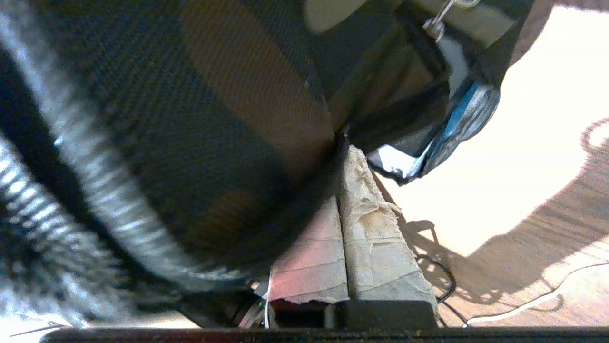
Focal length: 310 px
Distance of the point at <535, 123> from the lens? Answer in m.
0.38
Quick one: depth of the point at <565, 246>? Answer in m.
0.50
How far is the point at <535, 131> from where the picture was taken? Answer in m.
0.39
